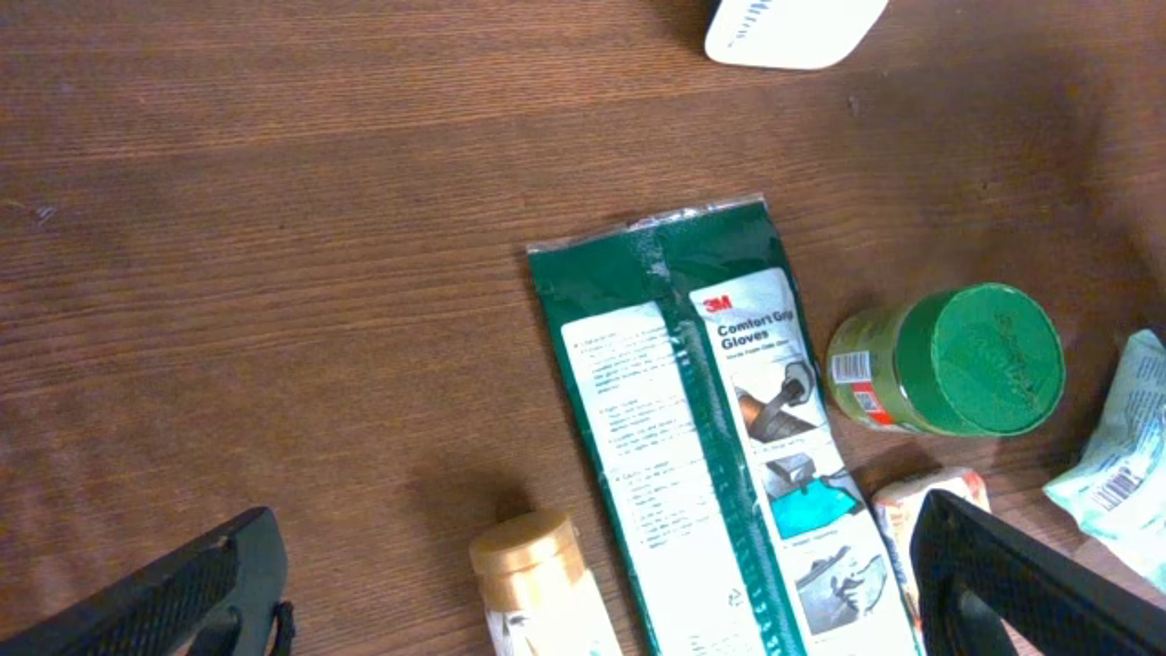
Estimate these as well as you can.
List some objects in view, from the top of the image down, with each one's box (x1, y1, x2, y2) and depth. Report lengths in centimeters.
1. green glove package: [528, 197, 915, 656]; 30.2 cm
2. green tin can: [827, 282, 1066, 437]; 25.2 cm
3. tan cylindrical bottle: [470, 510, 621, 656]; 24.7 cm

